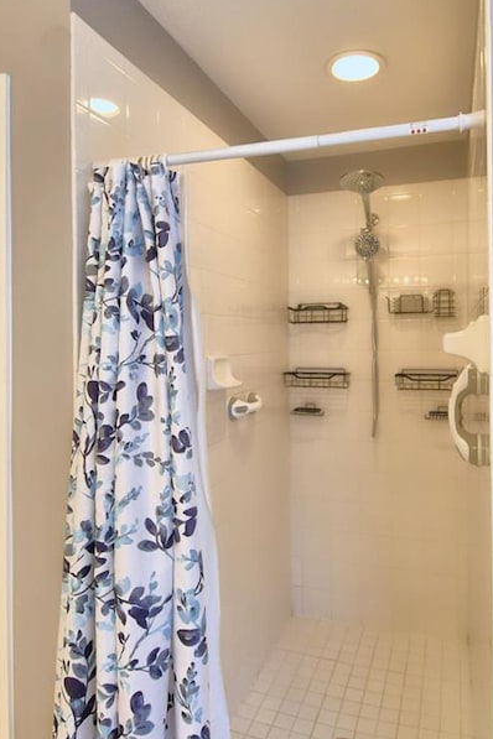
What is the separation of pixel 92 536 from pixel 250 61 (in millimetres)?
1596

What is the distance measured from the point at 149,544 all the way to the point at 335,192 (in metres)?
2.00

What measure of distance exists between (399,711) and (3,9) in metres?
2.62

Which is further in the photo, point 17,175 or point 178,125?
point 178,125

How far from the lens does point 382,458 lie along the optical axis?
2.44 metres

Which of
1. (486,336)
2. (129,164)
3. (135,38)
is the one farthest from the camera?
(135,38)

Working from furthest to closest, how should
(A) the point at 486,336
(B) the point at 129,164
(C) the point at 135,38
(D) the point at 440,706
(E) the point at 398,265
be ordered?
(E) the point at 398,265 > (D) the point at 440,706 > (C) the point at 135,38 > (B) the point at 129,164 > (A) the point at 486,336

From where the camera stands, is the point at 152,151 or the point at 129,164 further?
the point at 152,151

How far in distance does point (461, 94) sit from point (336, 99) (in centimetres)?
50

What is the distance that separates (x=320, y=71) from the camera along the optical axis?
1700 millimetres

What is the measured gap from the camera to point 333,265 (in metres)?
2.48

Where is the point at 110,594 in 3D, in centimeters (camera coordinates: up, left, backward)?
(-47, 28, -110)

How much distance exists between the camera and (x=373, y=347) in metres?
2.40

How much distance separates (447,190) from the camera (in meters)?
2.23

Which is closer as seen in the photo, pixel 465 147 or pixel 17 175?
pixel 17 175

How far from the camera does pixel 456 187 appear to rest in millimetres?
2207

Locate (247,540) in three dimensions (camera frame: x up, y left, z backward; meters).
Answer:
(-0.70, -0.01, -2.08)

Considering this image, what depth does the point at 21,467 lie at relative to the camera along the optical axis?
1.26 meters

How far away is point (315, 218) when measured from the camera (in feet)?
8.22

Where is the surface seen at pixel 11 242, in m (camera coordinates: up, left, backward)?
(0.32, 0.57, -1.22)

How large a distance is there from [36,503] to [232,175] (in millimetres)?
1363

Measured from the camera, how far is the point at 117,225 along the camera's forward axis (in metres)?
1.11

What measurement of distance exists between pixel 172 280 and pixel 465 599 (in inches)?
84.0
